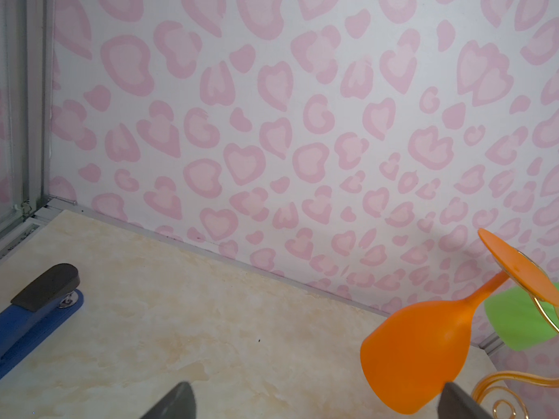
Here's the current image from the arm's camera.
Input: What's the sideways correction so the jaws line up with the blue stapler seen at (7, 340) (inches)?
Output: Probably 12.1 inches to the left.
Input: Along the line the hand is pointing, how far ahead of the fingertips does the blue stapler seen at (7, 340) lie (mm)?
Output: 137 millimetres.
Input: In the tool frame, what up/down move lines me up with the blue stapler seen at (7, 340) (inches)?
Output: The gripper should go 4.5 inches down.
